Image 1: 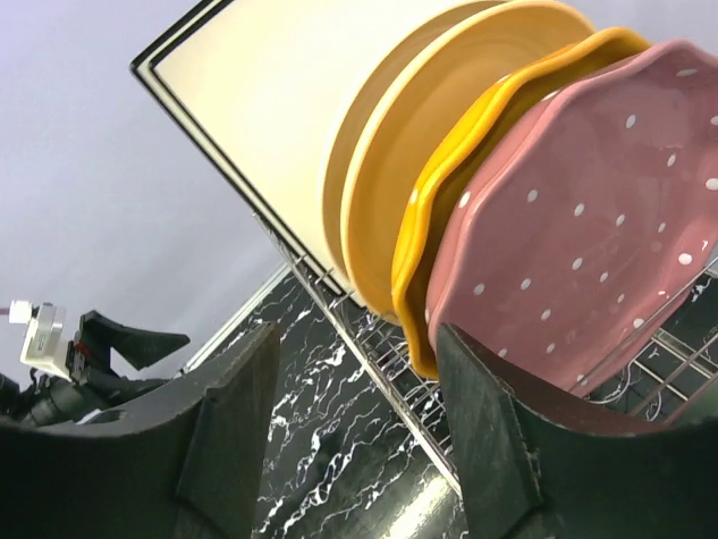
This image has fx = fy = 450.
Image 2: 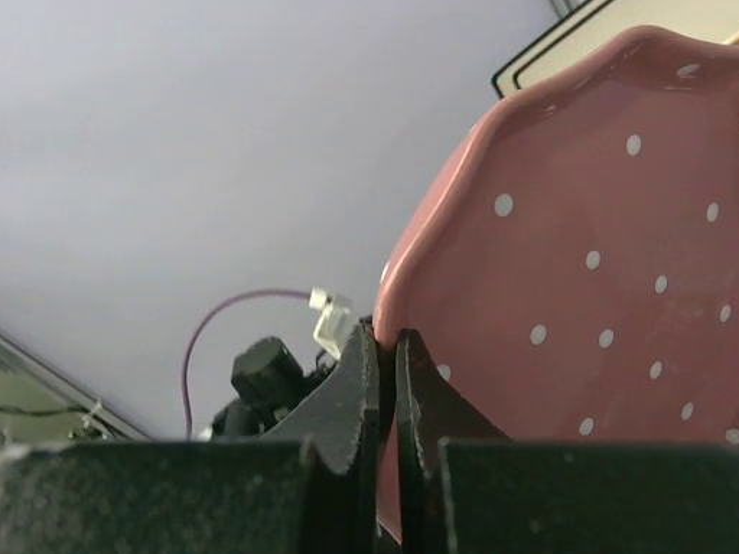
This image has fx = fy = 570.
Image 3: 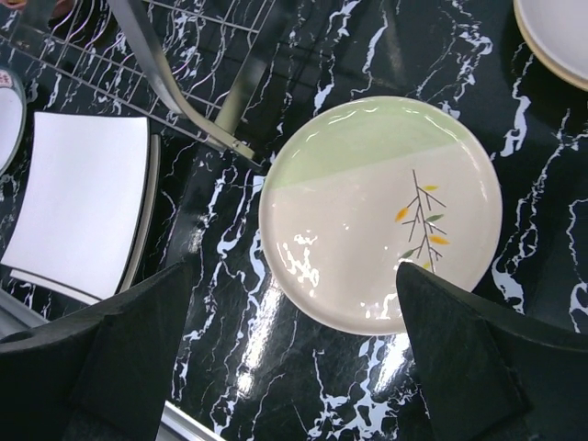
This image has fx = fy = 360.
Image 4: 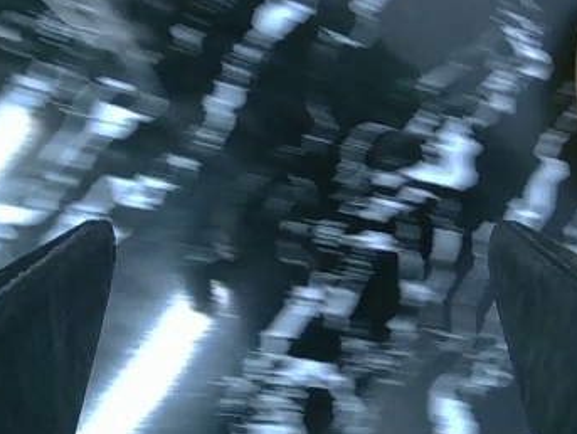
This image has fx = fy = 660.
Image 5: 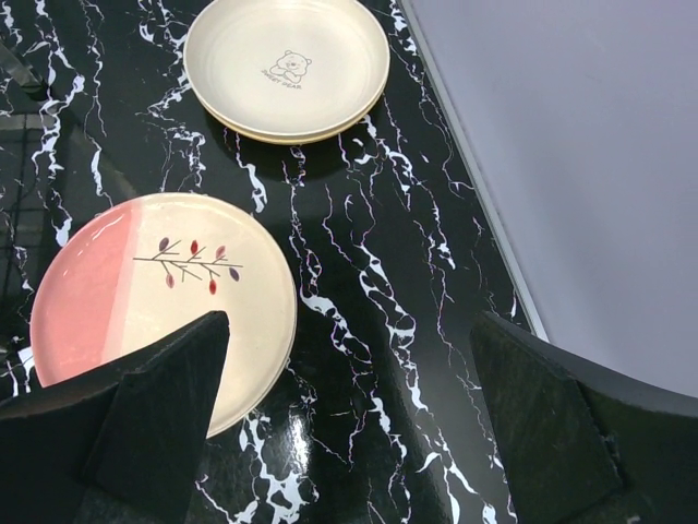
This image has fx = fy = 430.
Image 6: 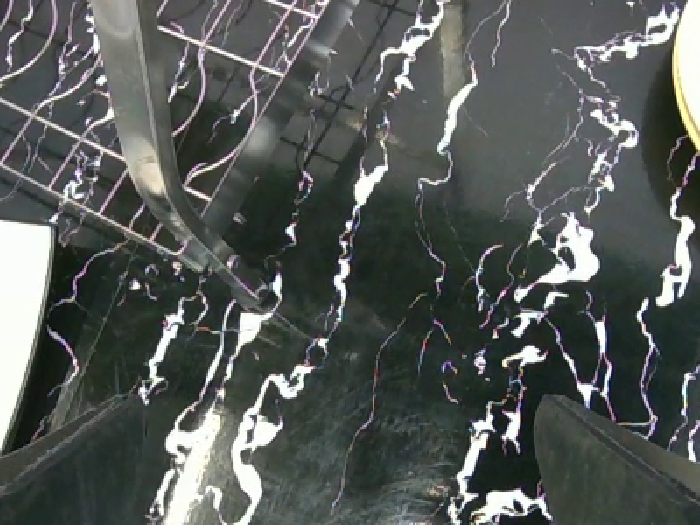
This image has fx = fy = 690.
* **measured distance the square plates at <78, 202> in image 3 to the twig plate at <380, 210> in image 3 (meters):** 0.362
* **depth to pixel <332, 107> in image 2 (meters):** 0.885
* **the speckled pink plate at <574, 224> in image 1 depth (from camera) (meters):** 0.203
